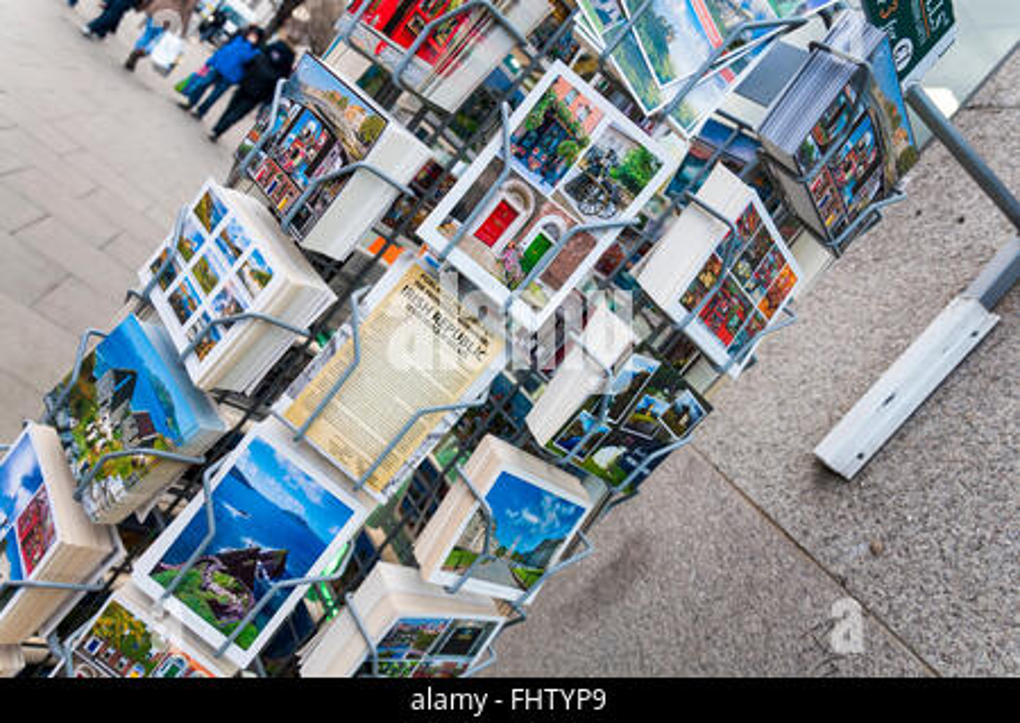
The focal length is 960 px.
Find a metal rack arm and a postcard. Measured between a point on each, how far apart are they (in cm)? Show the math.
Metal rack arm: at (345, 372), depth ~ 59.2 cm
Postcard: at (549, 196), depth ~ 58.4 cm
Gap in the image plane ~ 16.6 cm
Depth gap = 59.2 - 58.4 = 0.8 cm
Total distance = sqrt(gap in the image plane**2 + depth gap**2) = sqrt(16.6**2 + 0.8**2) = 16.6 cm
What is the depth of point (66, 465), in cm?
66.7
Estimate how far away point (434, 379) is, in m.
0.594
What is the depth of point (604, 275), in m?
0.638
